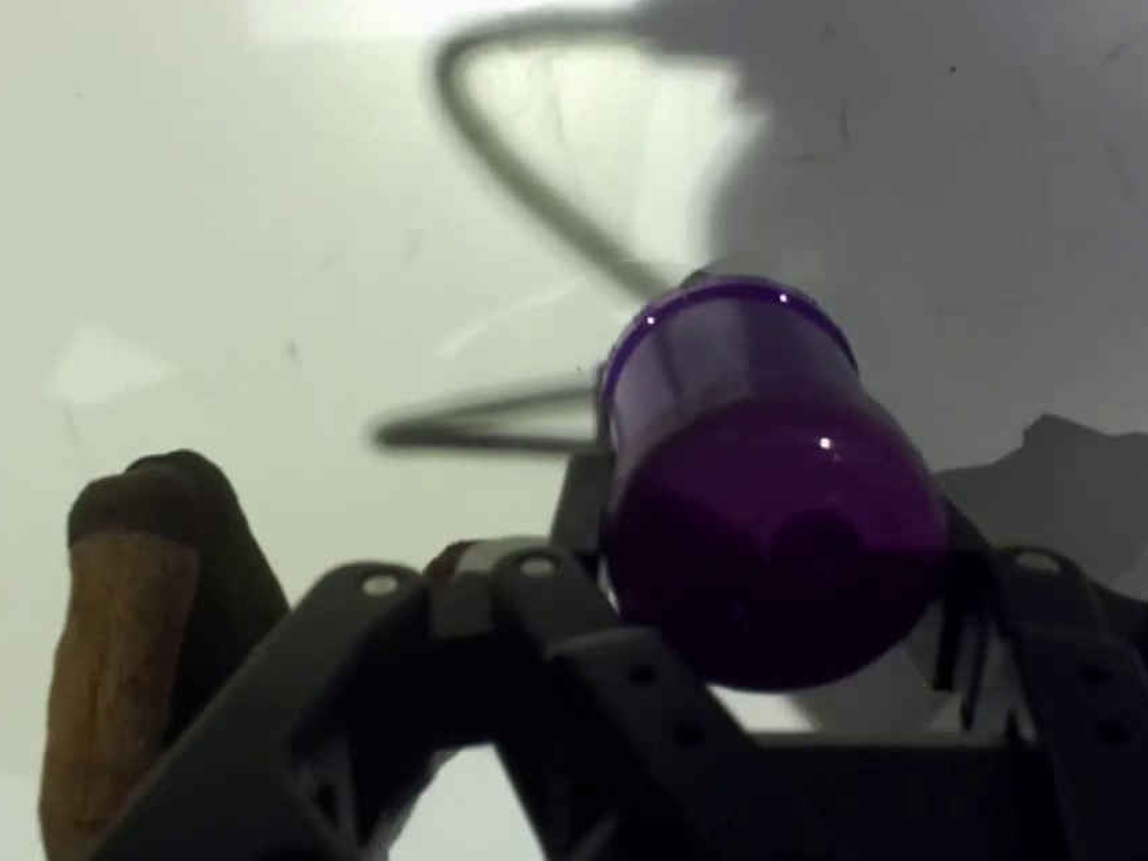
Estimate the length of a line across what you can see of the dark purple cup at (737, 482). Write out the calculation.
Actual size ≈ 6.8 cm
Edge pixels: (634, 319), (856, 670)
Apparent size = √((856 − 634)² + (670 − 319)²) = 415 px
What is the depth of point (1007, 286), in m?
0.20
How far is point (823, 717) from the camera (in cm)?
24.3
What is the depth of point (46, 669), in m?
0.28
